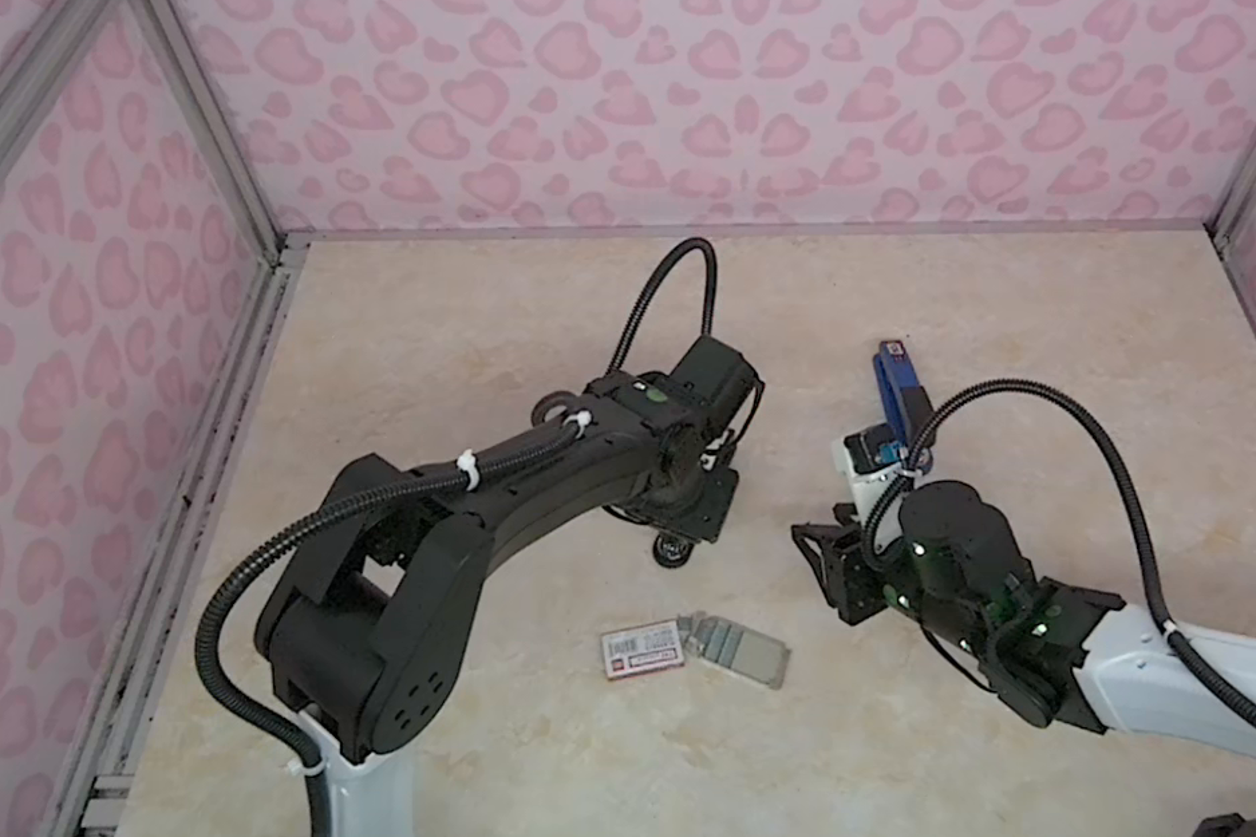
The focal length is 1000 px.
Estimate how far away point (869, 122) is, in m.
1.149
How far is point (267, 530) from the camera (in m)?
0.992
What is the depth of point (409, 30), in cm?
104.7
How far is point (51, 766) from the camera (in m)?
0.875
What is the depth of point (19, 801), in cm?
82.4
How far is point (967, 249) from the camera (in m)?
1.226
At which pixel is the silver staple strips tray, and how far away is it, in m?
(734, 647), 0.900 m
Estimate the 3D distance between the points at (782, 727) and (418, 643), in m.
0.470
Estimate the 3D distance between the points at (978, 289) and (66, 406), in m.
0.947
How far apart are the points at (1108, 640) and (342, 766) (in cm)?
44.5
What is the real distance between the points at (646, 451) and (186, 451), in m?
0.676
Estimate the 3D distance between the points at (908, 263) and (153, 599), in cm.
88.4
